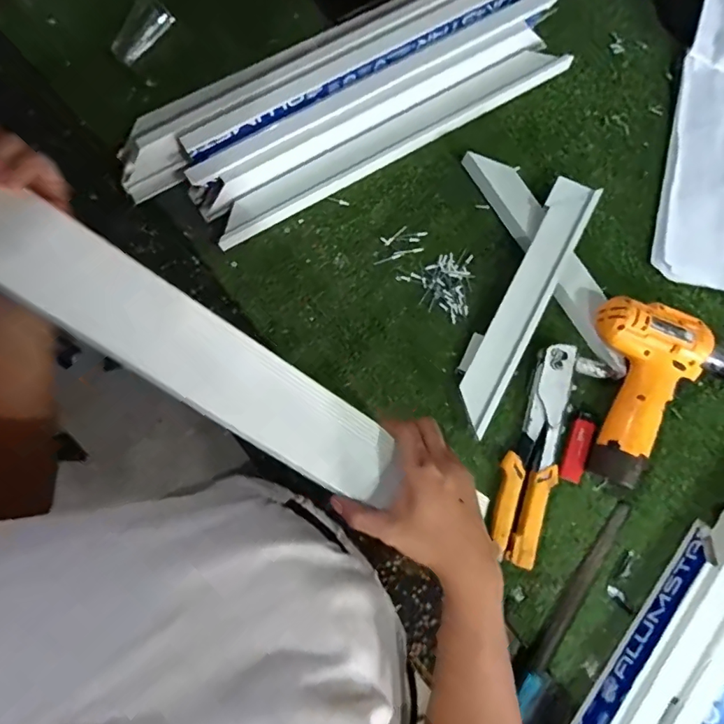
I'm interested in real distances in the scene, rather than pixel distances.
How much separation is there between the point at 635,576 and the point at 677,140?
538 mm

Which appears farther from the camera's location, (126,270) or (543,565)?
(543,565)

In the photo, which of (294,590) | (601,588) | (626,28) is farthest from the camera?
(626,28)

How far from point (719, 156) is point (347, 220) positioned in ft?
1.570

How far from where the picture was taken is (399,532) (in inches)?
13.77

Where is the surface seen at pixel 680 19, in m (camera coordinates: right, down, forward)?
(0.433, -0.465, 0.625)

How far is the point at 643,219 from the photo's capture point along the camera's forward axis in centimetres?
57.4

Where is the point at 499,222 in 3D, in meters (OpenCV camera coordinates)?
(0.171, -0.174, 0.574)

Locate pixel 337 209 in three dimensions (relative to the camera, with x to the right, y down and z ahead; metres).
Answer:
(-0.031, -0.194, 0.585)

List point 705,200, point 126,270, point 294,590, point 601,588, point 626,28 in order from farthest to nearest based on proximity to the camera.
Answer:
1. point 626,28
2. point 705,200
3. point 601,588
4. point 126,270
5. point 294,590

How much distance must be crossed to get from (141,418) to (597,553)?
1.174 meters

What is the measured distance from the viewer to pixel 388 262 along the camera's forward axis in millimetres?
567

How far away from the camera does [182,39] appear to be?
2.012ft

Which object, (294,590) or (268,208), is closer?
(294,590)

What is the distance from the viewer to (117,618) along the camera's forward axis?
20.4 centimetres

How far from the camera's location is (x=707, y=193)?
1.871 feet

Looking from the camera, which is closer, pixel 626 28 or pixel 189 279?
pixel 189 279

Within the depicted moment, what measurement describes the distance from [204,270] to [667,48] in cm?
68.6

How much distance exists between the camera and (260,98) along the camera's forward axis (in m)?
0.542

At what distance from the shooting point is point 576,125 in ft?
1.997

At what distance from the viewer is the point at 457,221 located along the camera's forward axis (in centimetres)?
57.3

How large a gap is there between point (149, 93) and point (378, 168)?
0.330m

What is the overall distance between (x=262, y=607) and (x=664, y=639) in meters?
0.411
